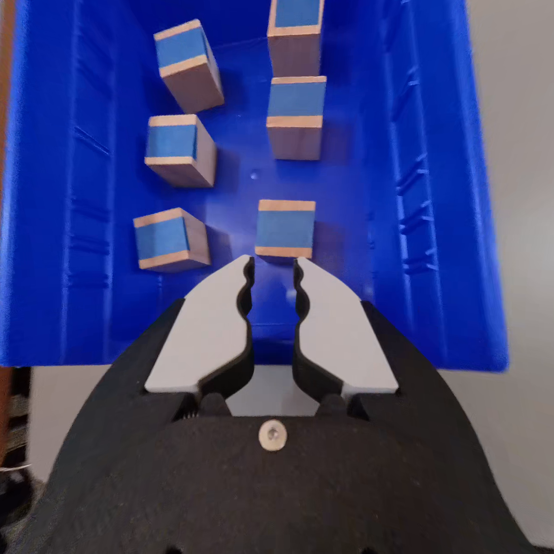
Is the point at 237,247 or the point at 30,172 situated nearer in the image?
the point at 30,172

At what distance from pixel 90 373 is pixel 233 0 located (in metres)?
0.344

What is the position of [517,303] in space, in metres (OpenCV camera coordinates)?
(0.174, 0.019, 0.168)

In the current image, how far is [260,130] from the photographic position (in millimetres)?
207

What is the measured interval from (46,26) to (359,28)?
0.216 meters

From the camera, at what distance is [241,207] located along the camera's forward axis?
20.4 centimetres

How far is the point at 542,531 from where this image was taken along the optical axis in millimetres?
154

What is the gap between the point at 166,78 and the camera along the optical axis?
18.3cm

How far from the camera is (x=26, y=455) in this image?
223 millimetres

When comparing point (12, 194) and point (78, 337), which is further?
point (78, 337)

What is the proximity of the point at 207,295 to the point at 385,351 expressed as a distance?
6.9 centimetres

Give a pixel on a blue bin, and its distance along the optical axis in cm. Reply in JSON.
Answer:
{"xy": [90, 209], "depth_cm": 15.3}

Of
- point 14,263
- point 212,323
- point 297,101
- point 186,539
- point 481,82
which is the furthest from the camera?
point 481,82

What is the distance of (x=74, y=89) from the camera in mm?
148

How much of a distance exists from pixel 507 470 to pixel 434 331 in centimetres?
14.5

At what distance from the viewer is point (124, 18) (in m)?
0.187

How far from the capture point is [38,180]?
12.7cm

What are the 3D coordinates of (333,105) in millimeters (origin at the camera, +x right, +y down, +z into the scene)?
(49, -148, 200)
